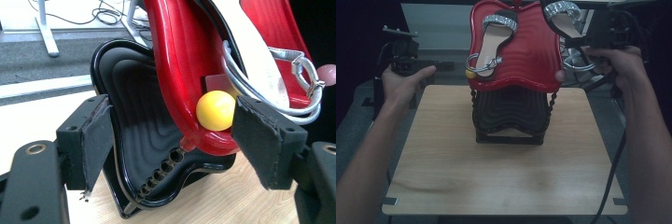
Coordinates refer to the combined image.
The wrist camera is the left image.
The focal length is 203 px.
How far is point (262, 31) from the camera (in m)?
0.265
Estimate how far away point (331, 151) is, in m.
0.063
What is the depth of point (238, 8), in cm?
18.6
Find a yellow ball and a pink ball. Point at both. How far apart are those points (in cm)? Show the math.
Yellow ball: pixel (215, 110), depth: about 14.7 cm
Pink ball: pixel (329, 74), depth: about 27.7 cm
Offset across the image: about 20.1 cm
Depth offset = 27.7 - 14.7 = 13.0 cm
Straight-line distance = sqrt(offset across the image^2 + depth offset^2) = sqrt(20.1^2 + 13.0^2) = 23.9 cm
